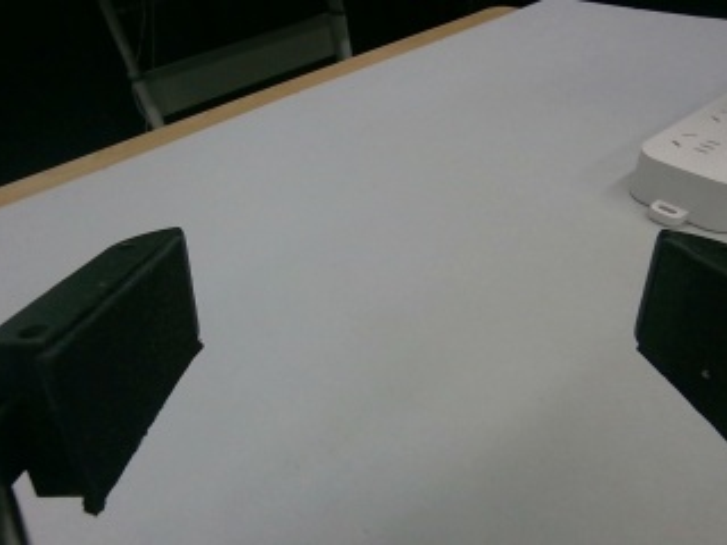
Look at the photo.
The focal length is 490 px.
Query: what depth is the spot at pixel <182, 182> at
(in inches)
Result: The camera is 15.9 inches from the spot at pixel <182, 182>.
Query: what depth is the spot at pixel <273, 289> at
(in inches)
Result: The camera is 11.1 inches from the spot at pixel <273, 289>.
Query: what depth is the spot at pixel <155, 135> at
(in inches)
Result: The camera is 19.4 inches from the spot at pixel <155, 135>.
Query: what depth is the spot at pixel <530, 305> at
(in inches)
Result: The camera is 9.6 inches from the spot at pixel <530, 305>.
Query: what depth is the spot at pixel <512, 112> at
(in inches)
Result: The camera is 16.6 inches from the spot at pixel <512, 112>.
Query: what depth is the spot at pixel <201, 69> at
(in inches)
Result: The camera is 52.4 inches from the spot at pixel <201, 69>.
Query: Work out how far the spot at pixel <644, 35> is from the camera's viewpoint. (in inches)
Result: Depth: 20.8 inches.
